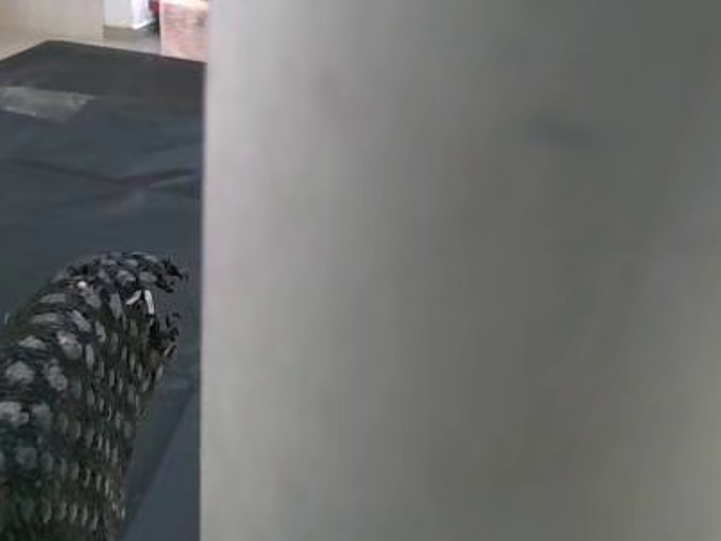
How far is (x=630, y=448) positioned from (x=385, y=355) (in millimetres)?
19

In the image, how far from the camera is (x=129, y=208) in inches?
21.18

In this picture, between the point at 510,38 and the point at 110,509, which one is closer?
the point at 510,38

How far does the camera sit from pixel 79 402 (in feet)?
0.22

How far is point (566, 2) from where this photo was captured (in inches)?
1.54

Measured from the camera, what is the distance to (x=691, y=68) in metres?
0.04

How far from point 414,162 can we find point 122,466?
5.0cm

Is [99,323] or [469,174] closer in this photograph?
[469,174]

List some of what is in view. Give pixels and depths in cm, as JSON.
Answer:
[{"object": "leg", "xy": [537, 233], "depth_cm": 4.5}]

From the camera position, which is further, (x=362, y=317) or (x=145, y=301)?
(x=145, y=301)

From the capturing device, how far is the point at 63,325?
0.07 metres

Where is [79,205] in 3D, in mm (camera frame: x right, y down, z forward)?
(-211, -49, 535)

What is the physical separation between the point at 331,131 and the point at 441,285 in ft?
0.04

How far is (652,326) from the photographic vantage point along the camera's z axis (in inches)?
1.92

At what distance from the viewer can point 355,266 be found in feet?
0.16

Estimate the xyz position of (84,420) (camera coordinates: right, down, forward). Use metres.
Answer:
(-0.026, 0.014, 0.068)

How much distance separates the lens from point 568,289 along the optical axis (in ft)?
0.15
